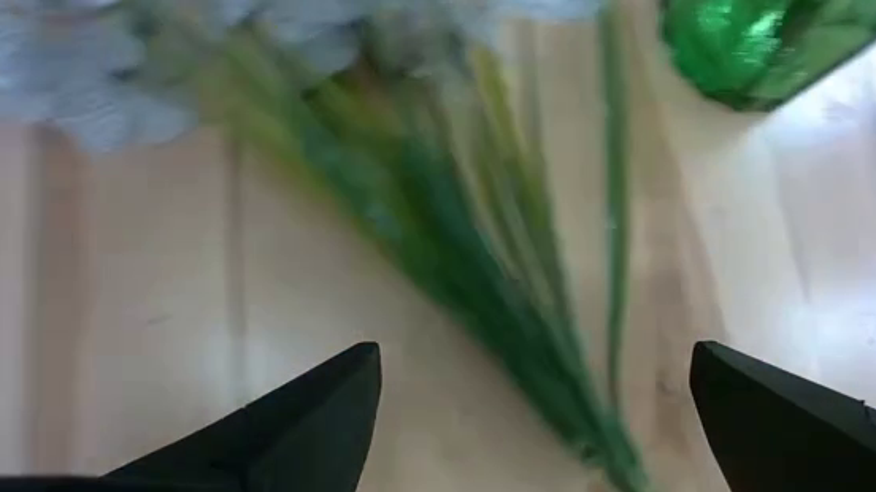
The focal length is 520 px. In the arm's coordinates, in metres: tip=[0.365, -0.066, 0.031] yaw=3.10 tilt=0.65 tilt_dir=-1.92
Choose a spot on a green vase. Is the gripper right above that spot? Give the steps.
Green vase: pixel (754, 48)
Where the gripper would land: (512, 378)
Offset right in the image: about 0.072 m
Offset up in the image: about 0.099 m
Image right, in the arm's axes = (cos(yaw), sin(yaw)) = (cos(3.10), sin(3.10)) = (-0.999, 0.042)
Image up, in the arm's axes = (-sin(yaw), cos(yaw)) = (-0.042, -0.999)
Move = offset right * image right + offset up * image up = 0.072 * (-0.999, 0.042) + 0.099 * (-0.042, -0.999) = (-0.076, -0.096) m
Goal = tip + move = (0.365, -0.066) + (-0.076, -0.096) = (0.289, -0.162) m
Length of the move = sqrt((-0.076)^2 + (-0.096)^2) = 0.122 m
Lined up (within 0.02 m)? 0.122 >= 0.02, so no
